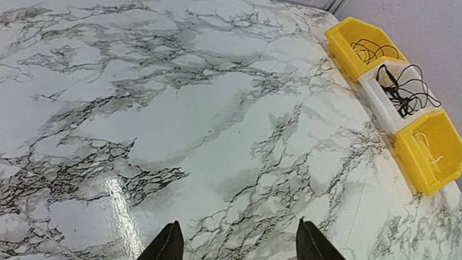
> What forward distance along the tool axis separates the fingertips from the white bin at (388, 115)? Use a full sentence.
Only counting the approach direction, the white bin at (388, 115) is forward of the fingertip plane by 10.8 inches.
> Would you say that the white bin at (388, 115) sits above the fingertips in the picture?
Yes.
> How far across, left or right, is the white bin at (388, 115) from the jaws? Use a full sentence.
To line the gripper up with the white bin at (388, 115), it needs to move 9.8 inches right.
